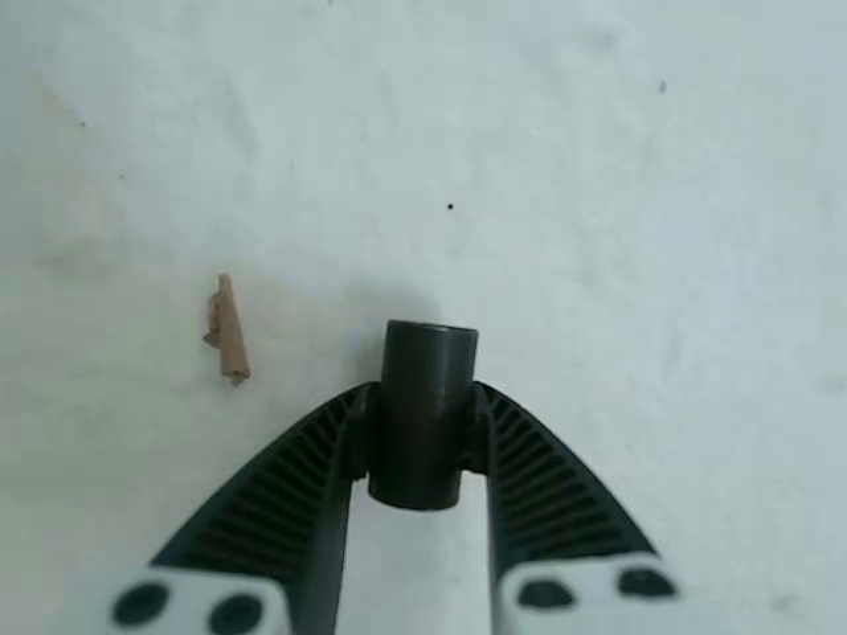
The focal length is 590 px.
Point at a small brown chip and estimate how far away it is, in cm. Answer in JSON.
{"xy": [226, 331], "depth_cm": 12.1}
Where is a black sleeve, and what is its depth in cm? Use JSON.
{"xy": [426, 397], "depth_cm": 11.4}
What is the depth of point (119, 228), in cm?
11.8
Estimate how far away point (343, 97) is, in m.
0.119
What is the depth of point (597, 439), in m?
0.135
